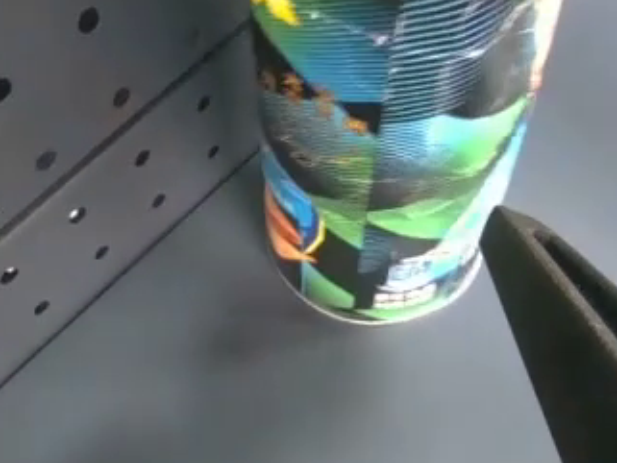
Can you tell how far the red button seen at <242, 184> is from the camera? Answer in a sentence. I don't see a red button.
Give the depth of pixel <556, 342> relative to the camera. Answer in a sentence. From where the picture was taken, pixel <556, 342> is about 4.2 inches away.
